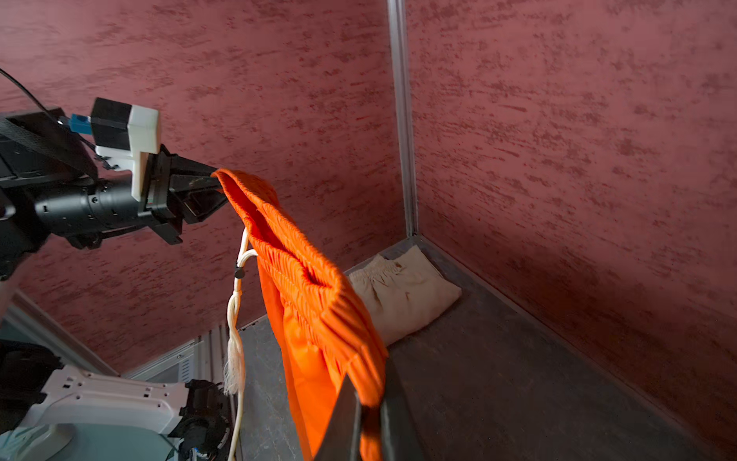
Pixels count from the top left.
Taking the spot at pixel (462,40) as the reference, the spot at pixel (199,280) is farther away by 0.17 metres.
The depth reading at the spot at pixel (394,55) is 0.74 metres.
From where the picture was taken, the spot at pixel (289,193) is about 0.76 metres away.
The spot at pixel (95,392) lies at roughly 0.41 metres from the camera.
